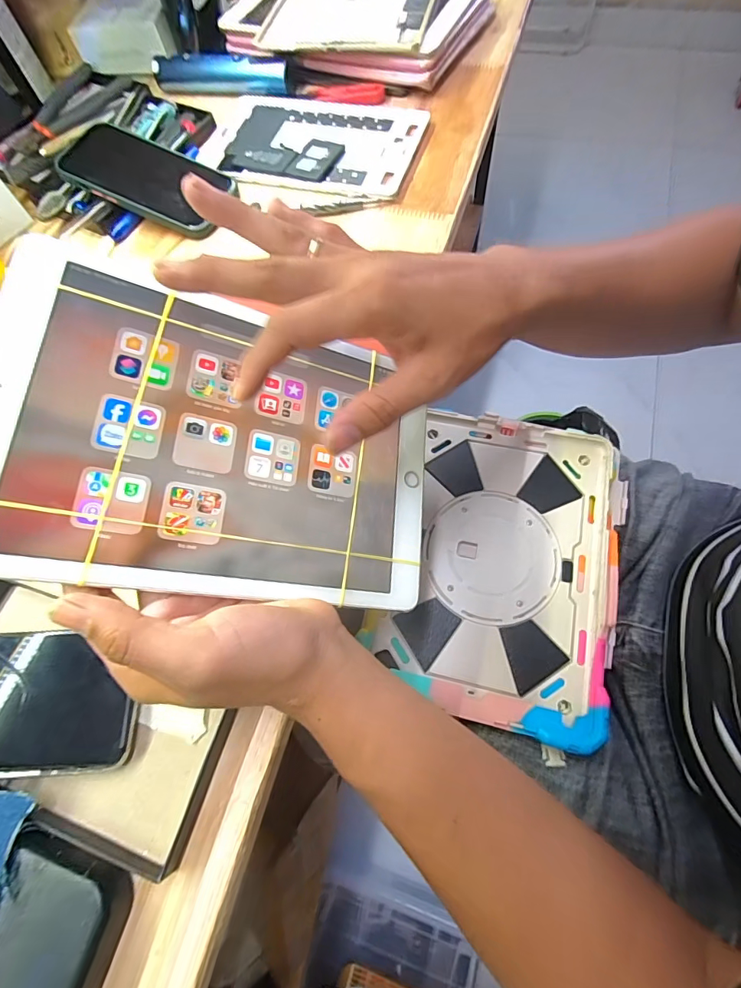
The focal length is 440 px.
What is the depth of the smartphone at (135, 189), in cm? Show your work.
Opposite edges: (60, 157), (214, 226)
True size across the view ≈ 14.9 cm
Size in the image = √((214 − 60)² + (226 − 157)²) = 169 px
Distance from the camera = focal length × true size ÷ size in the image = 440 × 14.9 ÷ 169 = 38.8 cm
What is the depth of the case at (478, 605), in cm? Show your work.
Opposite edges: (491, 415), (491, 727)
True size across the view ≈ 26.1 cm
Size in the image = 727 − 415 = 312 px
Distance from the camera = focal length × true size ÷ size in the image = 440 × 26.1 ÷ 312 = 36.8 cm
